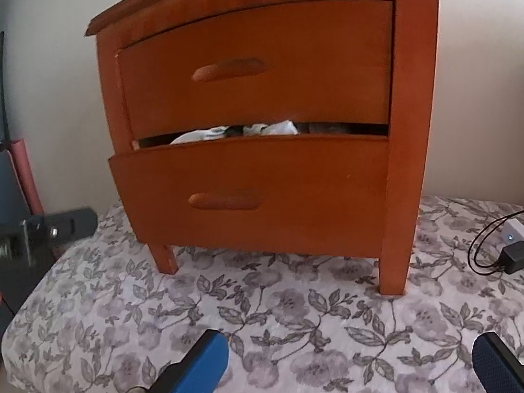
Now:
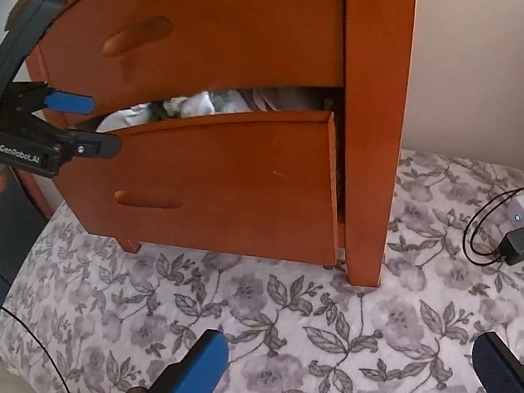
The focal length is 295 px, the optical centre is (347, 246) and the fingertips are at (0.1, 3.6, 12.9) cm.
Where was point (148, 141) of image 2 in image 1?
[242, 149]
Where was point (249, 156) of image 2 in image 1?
[329, 165]
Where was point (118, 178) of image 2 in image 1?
[201, 181]
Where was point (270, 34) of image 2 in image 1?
[340, 82]
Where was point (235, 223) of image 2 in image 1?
[305, 222]
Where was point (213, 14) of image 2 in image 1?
[299, 62]
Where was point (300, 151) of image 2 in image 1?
[365, 165]
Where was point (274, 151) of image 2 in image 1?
[346, 163]
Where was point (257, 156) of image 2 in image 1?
[335, 165]
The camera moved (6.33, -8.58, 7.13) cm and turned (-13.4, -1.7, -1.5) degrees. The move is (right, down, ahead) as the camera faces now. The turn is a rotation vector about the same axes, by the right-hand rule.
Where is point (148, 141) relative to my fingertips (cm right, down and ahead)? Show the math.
Same point in image 1: (242, 149)
Lens distortion: too large to triangulate
Estimated depth ≈ 18.6 cm
Right of the camera ≈ -15.9 cm
Down from the camera ≈ -8.4 cm
From the fingertips = (right, down, depth) - fingertips = (-15.9, -8.4, 18.6) - (0.1, 3.6, 12.9) = (-16.0, -12.0, 5.7) cm
Between the fingers? no
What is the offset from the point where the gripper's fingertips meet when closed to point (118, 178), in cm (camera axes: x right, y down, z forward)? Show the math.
Same point in image 1: (201, 181)
Lens distortion: too large to triangulate
Estimated depth ≈ 22.1 cm
Right of the camera ≈ -22.6 cm
Down from the camera ≈ -6.7 cm
From the fingertips = (right, down, depth) - fingertips = (-22.6, -6.7, 22.1) - (0.1, 3.6, 12.9) = (-22.7, -10.3, 9.2) cm
Between the fingers? no
